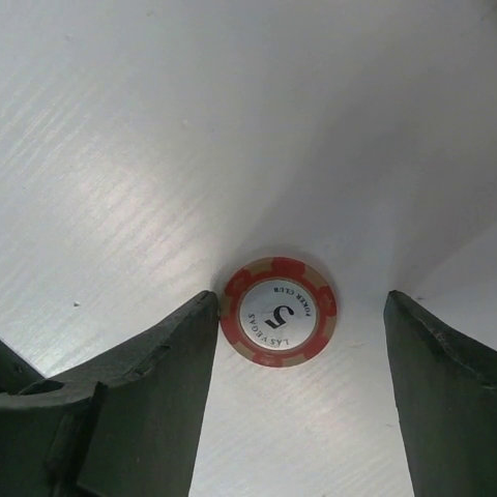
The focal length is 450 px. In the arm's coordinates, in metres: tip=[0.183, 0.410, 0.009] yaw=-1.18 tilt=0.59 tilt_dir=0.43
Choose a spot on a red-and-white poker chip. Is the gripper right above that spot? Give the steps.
Red-and-white poker chip: at (276, 299)
Going straight down, the gripper lands at: (302, 296)
Error right in the picture ≈ -0.009 m
Error up in the picture ≈ -0.002 m
Picture right, in the arm's axes = (cos(yaw), sin(yaw)) = (cos(-1.18), sin(-1.18)) = (0.381, -0.925)
Picture up, in the arm's axes = (-sin(yaw), cos(yaw)) = (0.925, 0.381)
Move = error right * picture right + error up * picture up = -0.009 * (0.381, -0.925) + (-0.002) * (0.925, 0.381) = (-0.005, 0.008) m
New position = tip + move = (0.183, 0.410) + (-0.005, 0.008) = (0.178, 0.418) m
Distance to move = sqrt((-0.005)^2 + 0.008^2) = 0.009 m
Lined up (within 0.02 m)? 0.009 < 0.02, so yes
